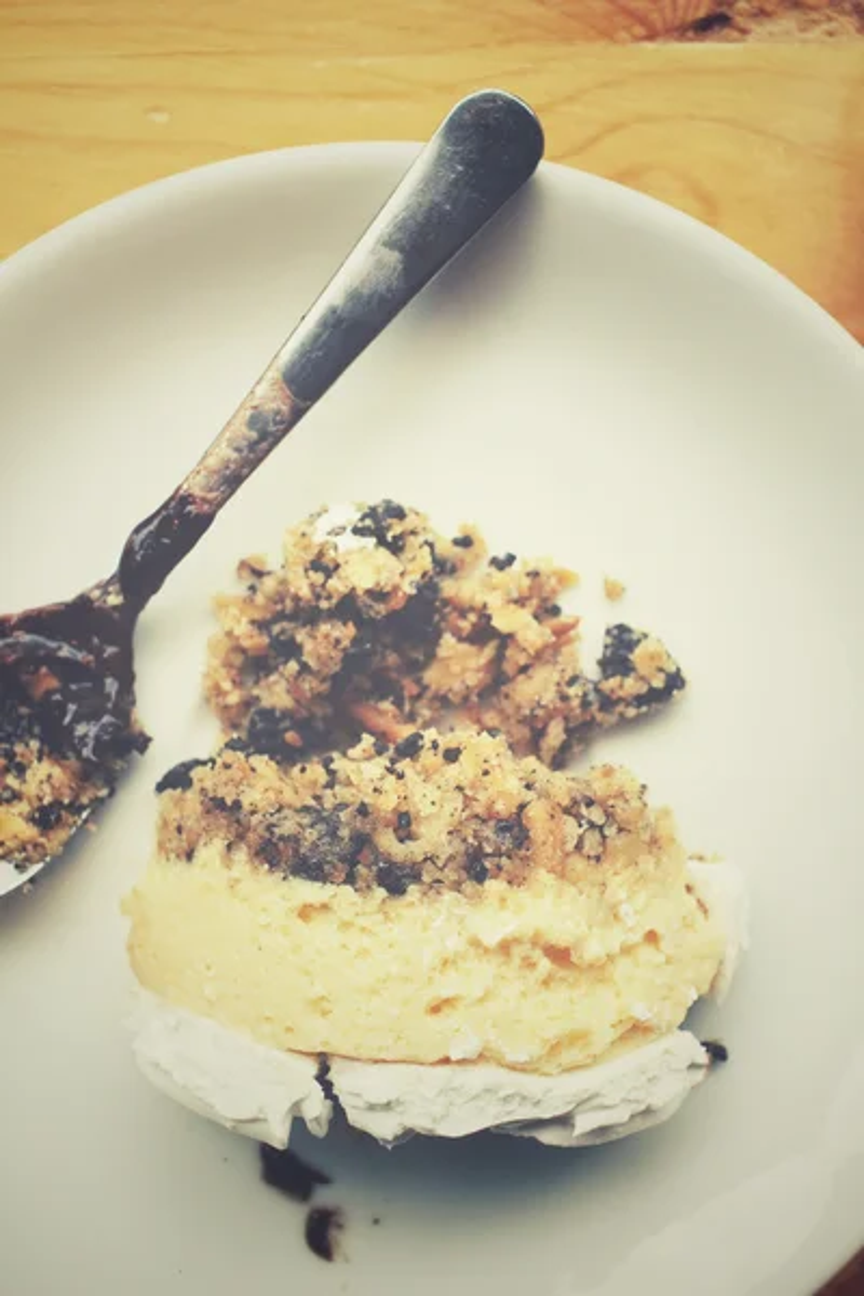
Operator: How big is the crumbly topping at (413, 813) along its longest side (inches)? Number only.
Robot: 3.3
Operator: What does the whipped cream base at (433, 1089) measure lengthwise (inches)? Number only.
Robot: 3.5
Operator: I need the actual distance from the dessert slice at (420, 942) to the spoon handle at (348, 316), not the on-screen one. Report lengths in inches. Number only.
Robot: 4.4
